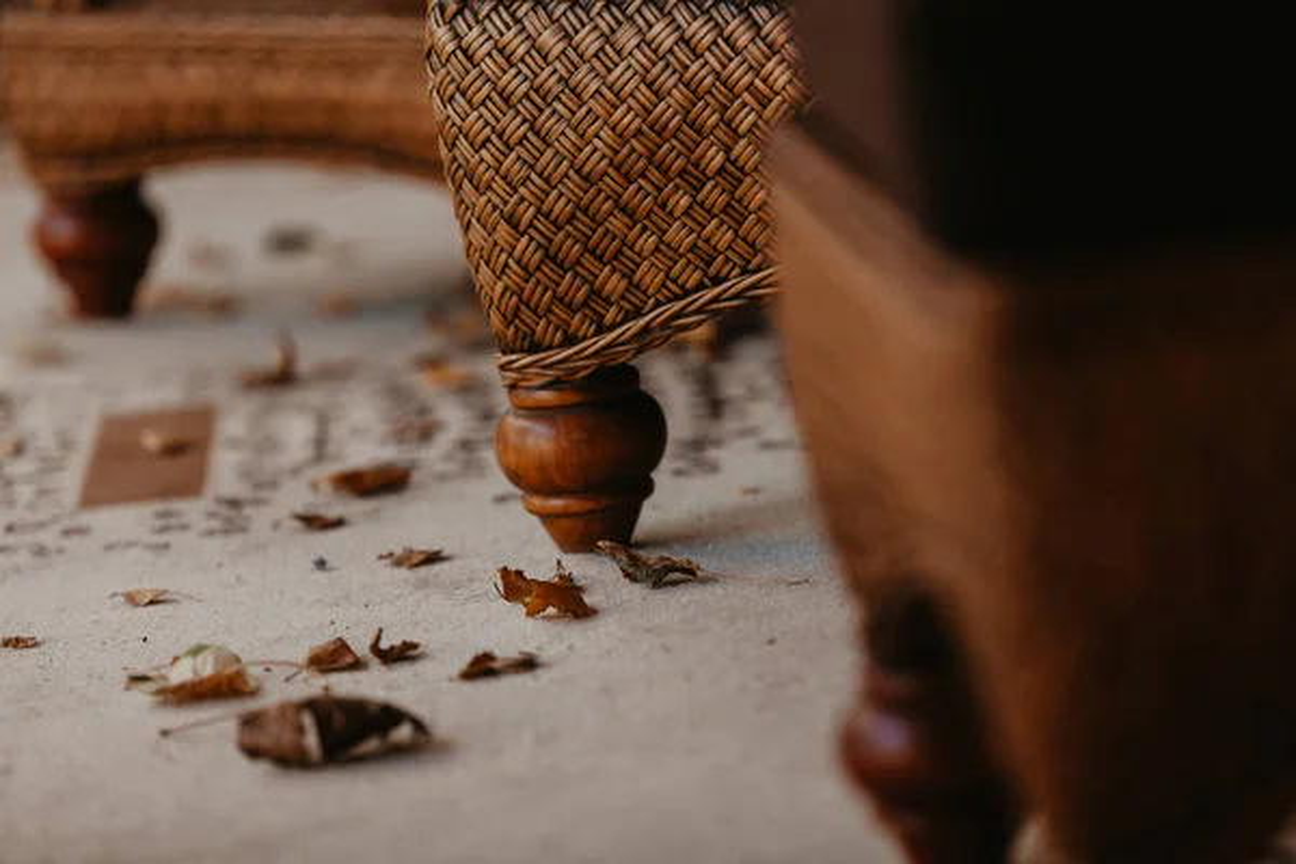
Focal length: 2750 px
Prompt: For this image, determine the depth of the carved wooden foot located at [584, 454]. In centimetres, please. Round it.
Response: 144 centimetres

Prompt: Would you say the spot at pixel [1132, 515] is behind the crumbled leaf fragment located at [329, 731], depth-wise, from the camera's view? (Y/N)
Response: N

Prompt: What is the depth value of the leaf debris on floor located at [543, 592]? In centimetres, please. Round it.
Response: 139 centimetres

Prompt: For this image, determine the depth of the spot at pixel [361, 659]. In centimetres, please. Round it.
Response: 136 centimetres

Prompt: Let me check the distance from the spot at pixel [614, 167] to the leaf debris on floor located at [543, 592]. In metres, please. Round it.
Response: 0.22 metres

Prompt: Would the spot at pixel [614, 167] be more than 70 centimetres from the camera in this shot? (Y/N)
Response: Y

